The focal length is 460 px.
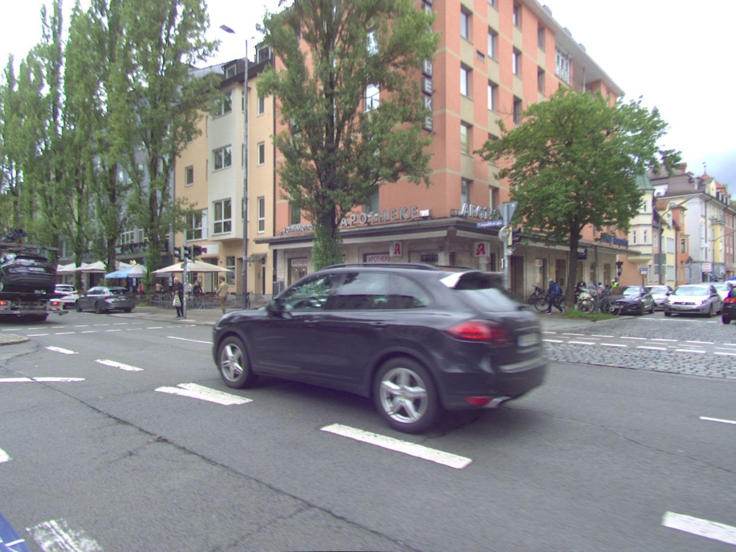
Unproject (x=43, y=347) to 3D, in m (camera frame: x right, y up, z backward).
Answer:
(-7.50, -1.61, -10.21)

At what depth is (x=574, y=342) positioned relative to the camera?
381 centimetres

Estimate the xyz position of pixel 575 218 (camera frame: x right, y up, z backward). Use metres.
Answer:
(8.57, 2.33, -19.55)

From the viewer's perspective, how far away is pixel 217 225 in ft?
113

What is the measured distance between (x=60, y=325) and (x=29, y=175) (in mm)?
42108

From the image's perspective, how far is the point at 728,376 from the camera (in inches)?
305

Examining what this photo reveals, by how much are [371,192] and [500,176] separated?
789 centimetres

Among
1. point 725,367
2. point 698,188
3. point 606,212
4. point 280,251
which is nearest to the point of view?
point 725,367

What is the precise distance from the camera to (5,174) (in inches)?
2258

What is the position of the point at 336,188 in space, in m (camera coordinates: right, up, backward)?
(-1.38, 3.68, -19.84)

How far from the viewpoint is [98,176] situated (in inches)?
1579

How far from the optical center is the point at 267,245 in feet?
104

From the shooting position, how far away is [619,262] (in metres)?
43.7

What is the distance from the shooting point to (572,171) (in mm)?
17652

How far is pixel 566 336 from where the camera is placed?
151 inches

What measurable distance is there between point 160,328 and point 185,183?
2641 cm

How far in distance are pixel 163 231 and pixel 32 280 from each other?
15.0m

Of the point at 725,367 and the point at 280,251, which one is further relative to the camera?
the point at 280,251

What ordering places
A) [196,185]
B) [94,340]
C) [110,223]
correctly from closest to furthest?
[94,340] < [110,223] < [196,185]

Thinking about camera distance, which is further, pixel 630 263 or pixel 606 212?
pixel 630 263

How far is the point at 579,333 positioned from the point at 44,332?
1545 centimetres

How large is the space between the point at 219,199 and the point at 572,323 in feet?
107

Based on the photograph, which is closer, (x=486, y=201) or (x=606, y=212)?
(x=606, y=212)
